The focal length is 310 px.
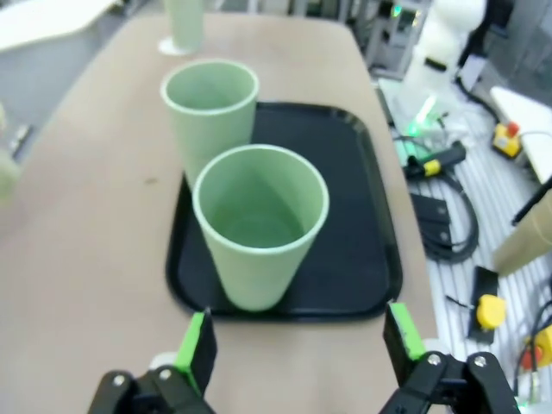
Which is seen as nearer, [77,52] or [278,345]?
[278,345]

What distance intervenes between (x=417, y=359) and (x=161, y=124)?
466 mm

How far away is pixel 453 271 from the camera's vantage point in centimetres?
51.7

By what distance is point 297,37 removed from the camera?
0.67 metres

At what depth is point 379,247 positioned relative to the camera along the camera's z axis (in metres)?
0.36

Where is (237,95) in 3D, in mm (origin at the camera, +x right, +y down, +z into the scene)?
(-38, -116, 296)

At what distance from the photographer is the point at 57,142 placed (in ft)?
1.39

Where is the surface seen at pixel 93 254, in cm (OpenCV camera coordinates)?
(-21.6, 4.9, 32.8)

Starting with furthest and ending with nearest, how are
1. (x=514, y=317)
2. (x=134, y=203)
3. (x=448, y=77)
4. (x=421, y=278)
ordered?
(x=448, y=77) > (x=514, y=317) > (x=134, y=203) > (x=421, y=278)

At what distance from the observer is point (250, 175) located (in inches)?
9.31

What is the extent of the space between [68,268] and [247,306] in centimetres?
22.2

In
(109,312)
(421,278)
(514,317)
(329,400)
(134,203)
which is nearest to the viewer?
(329,400)

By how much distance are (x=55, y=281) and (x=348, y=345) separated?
1.114 ft

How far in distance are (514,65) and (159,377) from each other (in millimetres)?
3551

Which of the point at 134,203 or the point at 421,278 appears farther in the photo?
the point at 134,203

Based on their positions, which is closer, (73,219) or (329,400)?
(329,400)

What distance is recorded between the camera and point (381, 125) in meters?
0.49

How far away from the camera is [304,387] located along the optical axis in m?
0.27

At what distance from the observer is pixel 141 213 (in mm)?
365

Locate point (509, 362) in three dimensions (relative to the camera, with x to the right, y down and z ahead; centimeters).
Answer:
(42.8, 27.6, 41.3)

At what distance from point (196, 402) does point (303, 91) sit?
52.7 cm

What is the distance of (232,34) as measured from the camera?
64.8 cm

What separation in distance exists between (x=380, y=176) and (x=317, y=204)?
229mm
